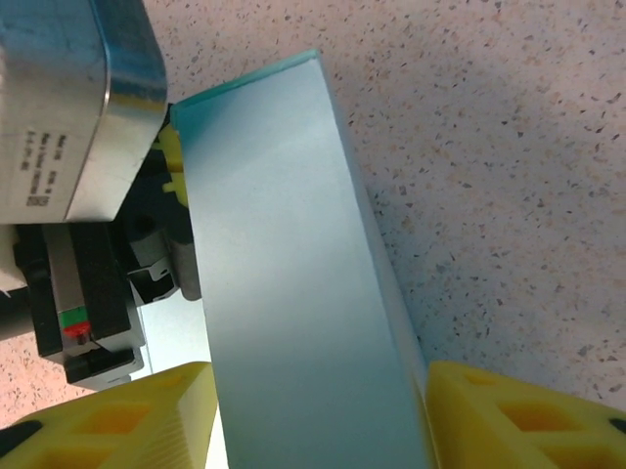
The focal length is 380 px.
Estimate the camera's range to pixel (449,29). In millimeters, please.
183 mm
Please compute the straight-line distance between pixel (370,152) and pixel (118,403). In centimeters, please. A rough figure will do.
15 cm
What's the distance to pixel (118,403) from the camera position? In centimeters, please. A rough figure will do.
7 cm
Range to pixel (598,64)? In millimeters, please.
160 mm
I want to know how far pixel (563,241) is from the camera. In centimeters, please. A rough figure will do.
16 cm
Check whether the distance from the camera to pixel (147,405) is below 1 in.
No
